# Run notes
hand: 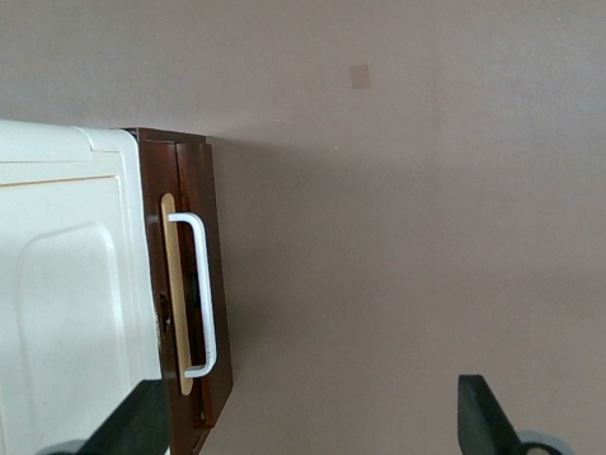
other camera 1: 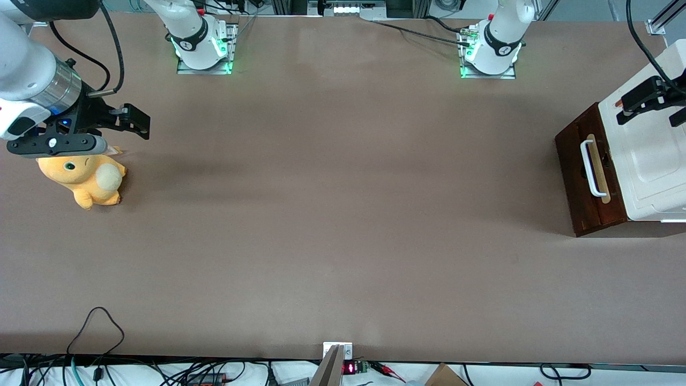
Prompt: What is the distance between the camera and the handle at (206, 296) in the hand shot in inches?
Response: 20.1 inches.

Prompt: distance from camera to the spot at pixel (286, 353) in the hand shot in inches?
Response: 26.8 inches.

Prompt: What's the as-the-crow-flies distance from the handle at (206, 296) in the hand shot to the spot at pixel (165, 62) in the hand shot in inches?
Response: 12.2 inches.

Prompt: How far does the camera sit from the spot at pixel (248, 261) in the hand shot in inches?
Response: 26.1 inches.

